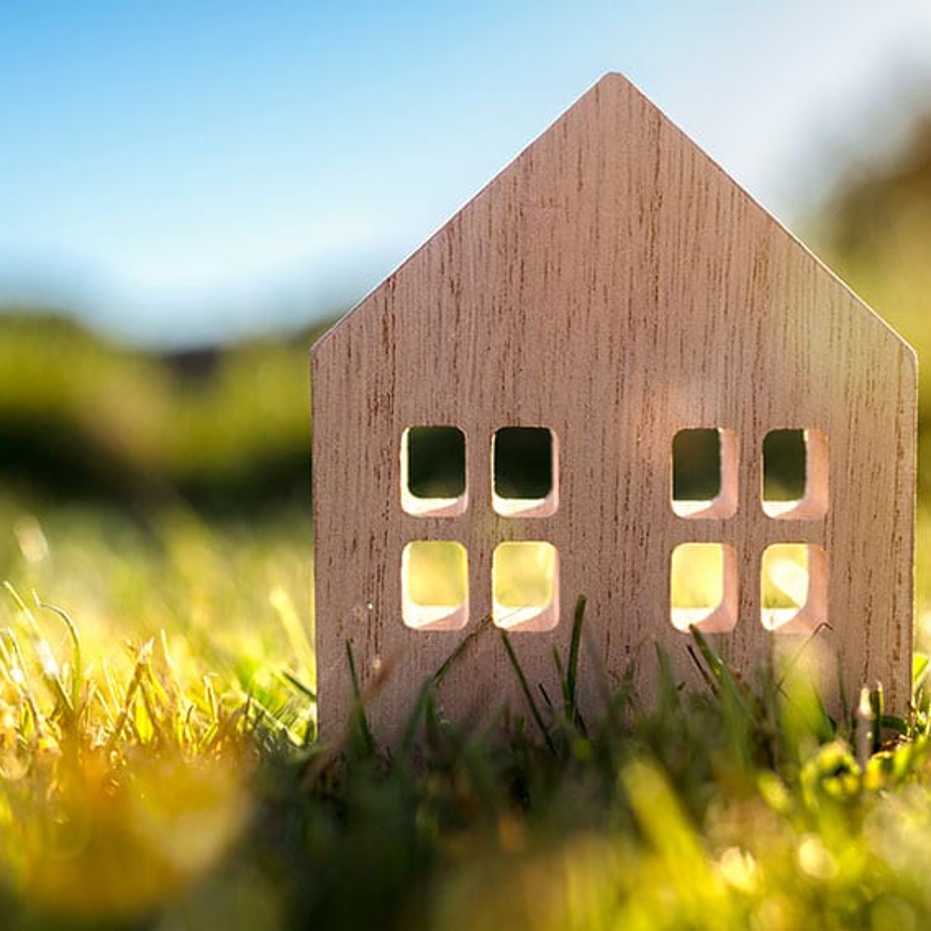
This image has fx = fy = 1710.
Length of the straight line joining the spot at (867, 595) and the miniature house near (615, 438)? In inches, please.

1.7 inches

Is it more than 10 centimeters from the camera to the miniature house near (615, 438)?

yep

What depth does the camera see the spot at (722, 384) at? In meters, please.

0.241 meters

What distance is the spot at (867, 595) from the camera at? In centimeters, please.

24.5 centimeters

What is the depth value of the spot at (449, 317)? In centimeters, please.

24.0 centimeters

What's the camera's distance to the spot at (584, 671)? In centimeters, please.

24.8 centimeters

